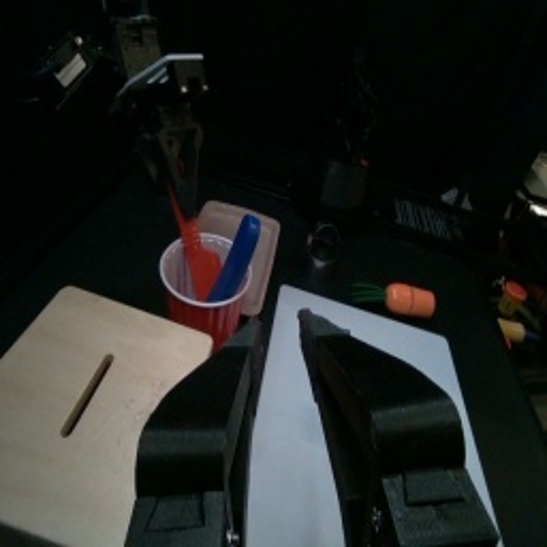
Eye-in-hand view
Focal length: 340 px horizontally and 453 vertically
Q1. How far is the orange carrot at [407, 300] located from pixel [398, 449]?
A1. 0.48 m

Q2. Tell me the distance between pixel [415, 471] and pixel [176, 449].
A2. 0.05 m

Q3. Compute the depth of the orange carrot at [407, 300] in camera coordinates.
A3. 0.52 m

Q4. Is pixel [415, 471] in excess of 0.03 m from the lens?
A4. yes

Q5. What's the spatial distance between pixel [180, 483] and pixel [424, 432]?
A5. 0.05 m

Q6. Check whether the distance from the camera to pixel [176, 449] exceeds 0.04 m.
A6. yes

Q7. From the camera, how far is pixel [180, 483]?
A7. 0.07 m

